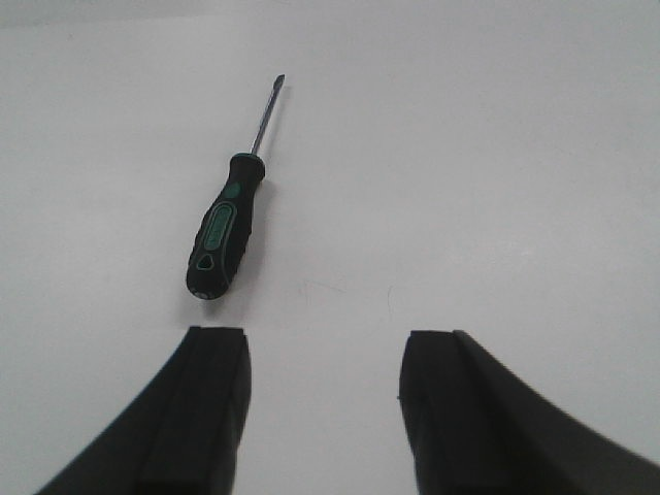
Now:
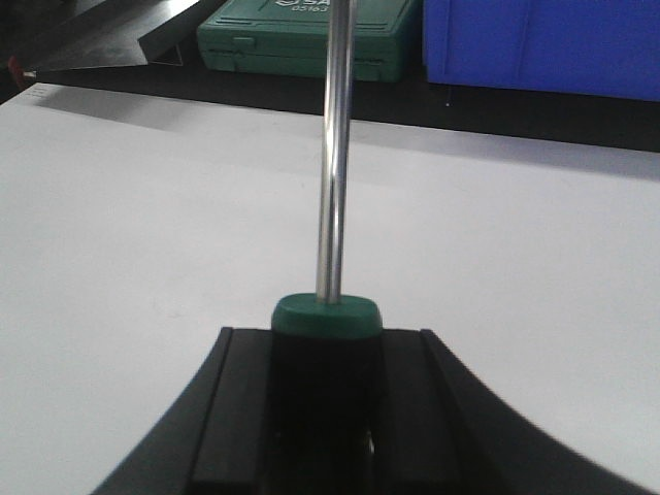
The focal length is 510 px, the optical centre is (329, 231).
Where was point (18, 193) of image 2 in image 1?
out of view
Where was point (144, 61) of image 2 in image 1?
out of view
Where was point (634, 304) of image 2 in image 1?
[505, 90]
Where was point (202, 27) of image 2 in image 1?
out of view
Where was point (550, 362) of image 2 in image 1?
[419, 180]
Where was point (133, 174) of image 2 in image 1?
out of view
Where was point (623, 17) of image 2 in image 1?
out of view
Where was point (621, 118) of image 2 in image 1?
out of view
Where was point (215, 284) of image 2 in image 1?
out of view
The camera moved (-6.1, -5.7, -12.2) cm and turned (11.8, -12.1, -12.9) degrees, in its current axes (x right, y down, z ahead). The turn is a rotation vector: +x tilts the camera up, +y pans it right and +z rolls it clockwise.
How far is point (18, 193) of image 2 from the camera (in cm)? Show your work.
Same point in image 1: out of view, so can't triangulate
Estimated depth ≈ 72.7 cm
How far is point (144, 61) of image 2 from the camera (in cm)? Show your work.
Same point in image 1: out of view, so can't triangulate
Estimated depth ≈ 79.0 cm
